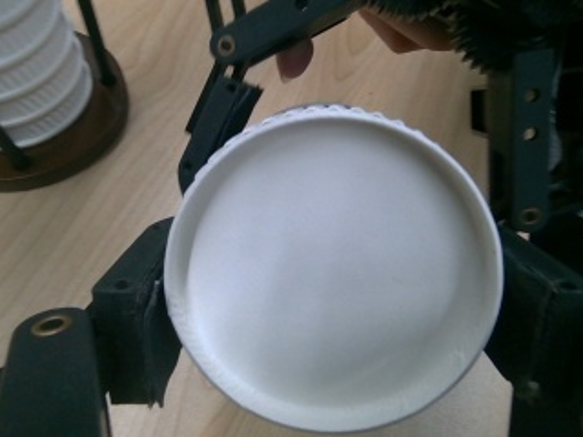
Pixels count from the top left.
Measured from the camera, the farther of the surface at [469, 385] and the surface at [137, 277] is the surface at [469, 385].
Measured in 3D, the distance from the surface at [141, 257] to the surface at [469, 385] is one hundred sixty-three millimetres.
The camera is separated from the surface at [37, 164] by one hundred eighty-five millimetres.
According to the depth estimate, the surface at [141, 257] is seventy-eight millimetres from the camera.
